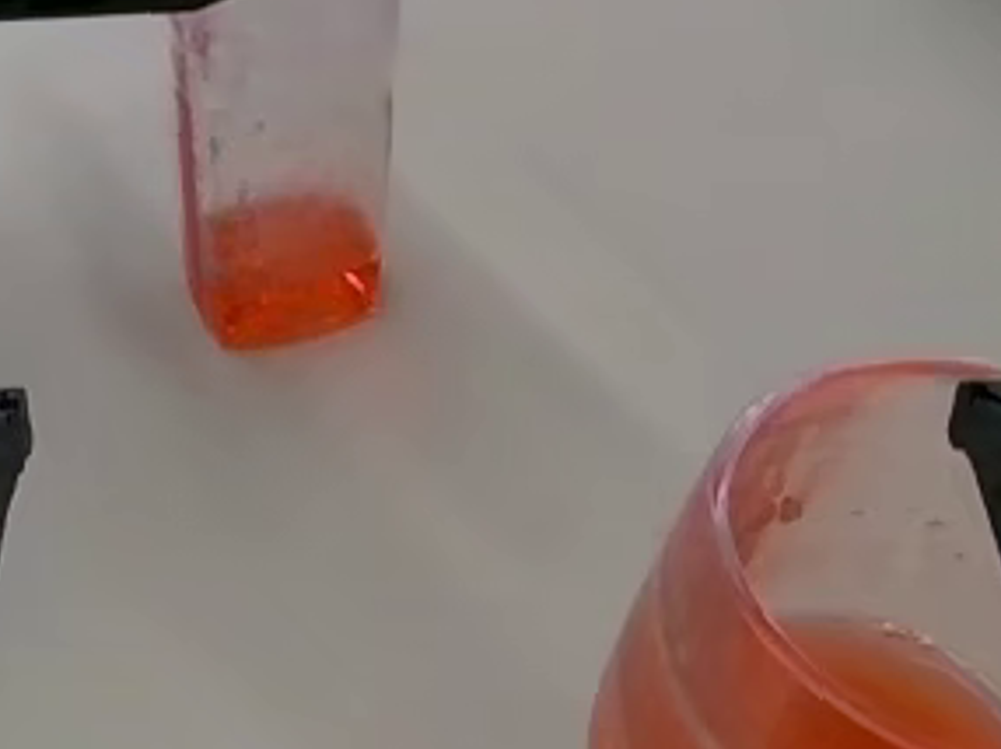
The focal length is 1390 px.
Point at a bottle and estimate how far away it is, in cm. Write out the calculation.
Position in the image: (278, 57)
Endpoints: (173, 56), (393, 56)
Apparent size = 393 - 173 = 220 px
Actual size ≈ 5.7 cm
Depth = focal length × actual size / apparent size = 1390 × 5.7 / 220 = 36.0 cm
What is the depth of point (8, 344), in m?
0.409
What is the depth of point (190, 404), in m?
0.396
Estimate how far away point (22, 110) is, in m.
0.499
